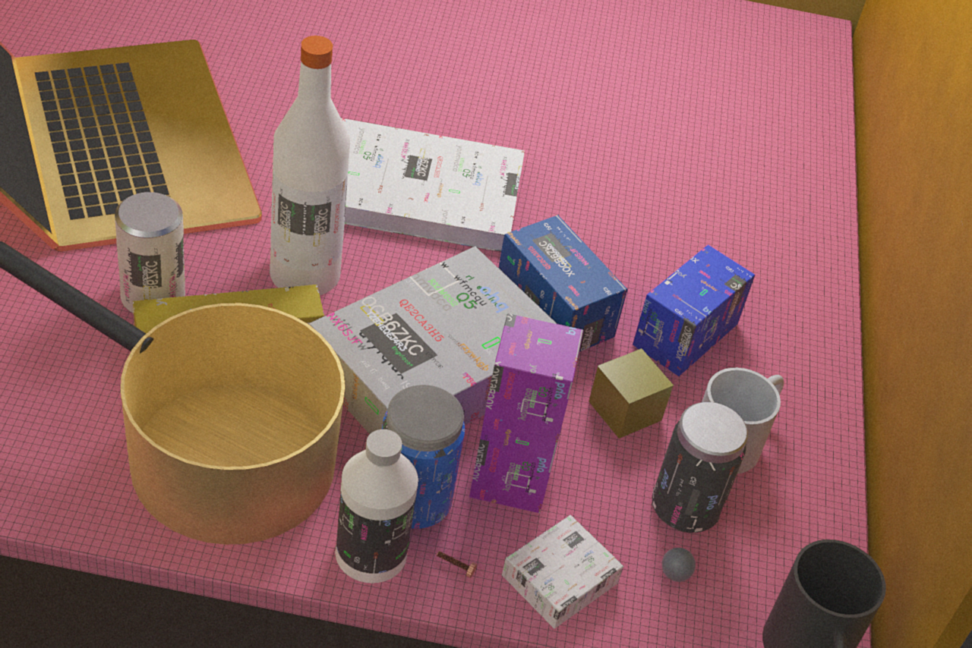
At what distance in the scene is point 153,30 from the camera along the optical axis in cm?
189.7

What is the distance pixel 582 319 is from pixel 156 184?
506mm

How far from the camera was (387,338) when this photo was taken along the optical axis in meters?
1.498

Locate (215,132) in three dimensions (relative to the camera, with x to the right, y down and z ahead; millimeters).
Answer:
(-316, -224, 1758)

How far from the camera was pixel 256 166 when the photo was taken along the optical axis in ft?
5.722

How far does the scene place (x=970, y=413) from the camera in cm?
126.4

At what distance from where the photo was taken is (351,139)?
1.756 m

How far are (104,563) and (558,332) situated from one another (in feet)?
1.506

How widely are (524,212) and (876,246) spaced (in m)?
0.405

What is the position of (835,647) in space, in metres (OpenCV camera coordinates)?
(0.296, 0.274, 1.278)

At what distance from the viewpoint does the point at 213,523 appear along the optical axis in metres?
1.356

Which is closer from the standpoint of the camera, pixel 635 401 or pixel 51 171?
pixel 635 401

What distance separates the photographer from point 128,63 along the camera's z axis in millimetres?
1825

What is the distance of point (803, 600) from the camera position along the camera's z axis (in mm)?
1293

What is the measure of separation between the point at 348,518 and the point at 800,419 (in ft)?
1.712

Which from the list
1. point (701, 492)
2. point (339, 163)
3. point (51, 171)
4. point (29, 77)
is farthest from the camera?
point (29, 77)

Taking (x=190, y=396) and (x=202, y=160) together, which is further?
(x=202, y=160)
